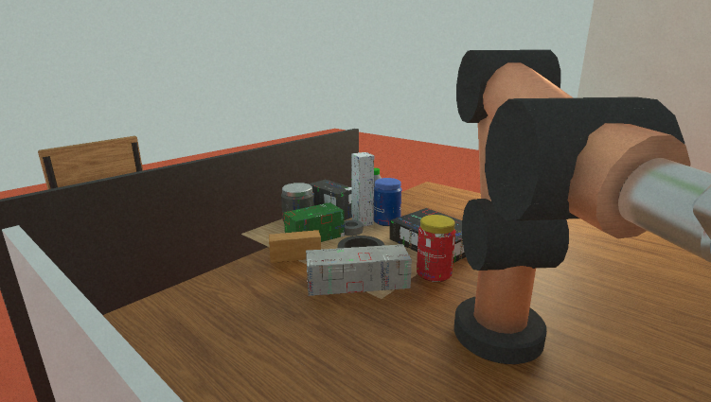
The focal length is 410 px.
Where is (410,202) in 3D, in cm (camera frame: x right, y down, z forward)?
(16.6, 0.6, 125.1)

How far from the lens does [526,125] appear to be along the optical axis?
0.319 metres

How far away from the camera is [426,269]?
81.0 centimetres

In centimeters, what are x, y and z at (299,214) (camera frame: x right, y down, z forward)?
(-13.2, 3.2, 97.8)

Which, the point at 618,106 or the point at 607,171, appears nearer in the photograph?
the point at 607,171

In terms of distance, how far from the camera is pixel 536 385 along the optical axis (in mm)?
565

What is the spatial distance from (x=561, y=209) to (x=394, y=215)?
746 mm

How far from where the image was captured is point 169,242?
1.130 metres

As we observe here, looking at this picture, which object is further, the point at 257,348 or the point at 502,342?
the point at 257,348

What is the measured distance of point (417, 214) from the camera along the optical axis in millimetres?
1024

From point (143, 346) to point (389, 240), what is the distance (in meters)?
0.562

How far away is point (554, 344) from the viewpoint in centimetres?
64.4

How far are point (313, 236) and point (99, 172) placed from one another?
158.6 centimetres

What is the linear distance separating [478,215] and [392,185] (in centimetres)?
47.6

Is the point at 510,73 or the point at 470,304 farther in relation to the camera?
the point at 470,304

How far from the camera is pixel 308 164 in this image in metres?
1.457

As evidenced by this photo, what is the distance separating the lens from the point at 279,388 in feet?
1.837
